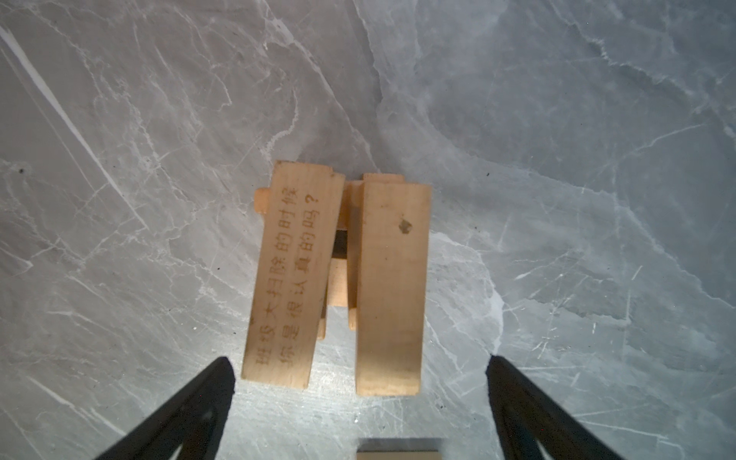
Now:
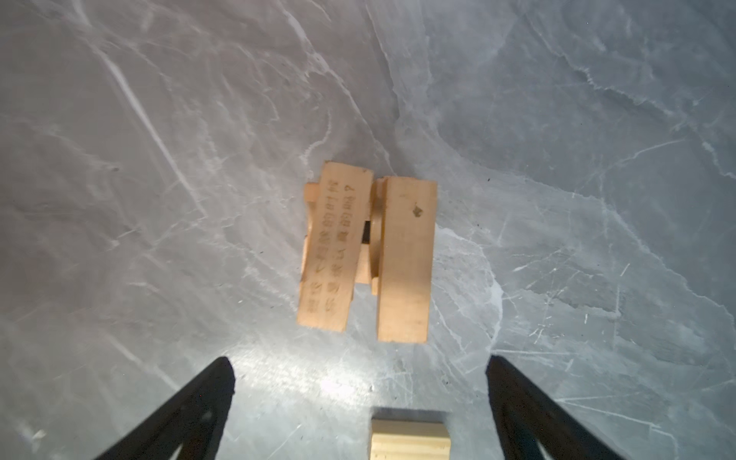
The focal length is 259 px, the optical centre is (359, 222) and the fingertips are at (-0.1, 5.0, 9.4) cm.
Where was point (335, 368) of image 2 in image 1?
[312, 399]
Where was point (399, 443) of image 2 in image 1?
out of view
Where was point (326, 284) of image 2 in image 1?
[280, 327]
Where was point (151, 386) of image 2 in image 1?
[90, 432]
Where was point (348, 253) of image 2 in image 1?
[310, 287]
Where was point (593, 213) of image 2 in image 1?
[605, 210]
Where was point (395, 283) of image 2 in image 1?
[377, 321]
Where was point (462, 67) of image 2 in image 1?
[457, 38]
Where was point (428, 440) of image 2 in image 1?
out of view
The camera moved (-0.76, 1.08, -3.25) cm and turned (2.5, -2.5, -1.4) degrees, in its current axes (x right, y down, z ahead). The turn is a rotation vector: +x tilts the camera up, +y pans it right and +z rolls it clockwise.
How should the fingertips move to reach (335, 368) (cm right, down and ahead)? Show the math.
In image 1: (312, 399)
Lens distortion: small
With the camera's turn undone = (312, 399) rotated by (-2.5, 2.5, 1.4) degrees = (318, 414)
Disparity in y = 414 - 368 = 46 px
Pixels from centre = 414 - 222 = 192 px
Depth = (focal length × move down - pixels from centre × move ahead) / disparity = (259 × 1.08 - 192 × (-3.25)) / 46 = (279.72 - (-624)) / 46 = 903.72 / 46 = 19.6 cm
Right of the camera ≈ -1.9 cm
Down from the camera ≈ 10.3 cm
Offset = (right, down, depth) - fingertips = (-1.9, 10.3, 19.6) - (-0.1, 5.0, 9.4) = (-1.8, 5.3, 10.2) cm
Between the fingers? no
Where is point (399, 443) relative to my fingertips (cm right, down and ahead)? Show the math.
In image 1: out of view, so can't triangulate
Estimated depth ≈ 19.3 cm
Right of the camera ≈ 3.0 cm
Down from the camera ≈ 15.5 cm
Offset = (right, down, depth) - fingertips = (3.0, 15.5, 19.3) - (-0.1, 5.0, 9.4) = (3.1, 10.5, 9.9) cm
Between the fingers? no
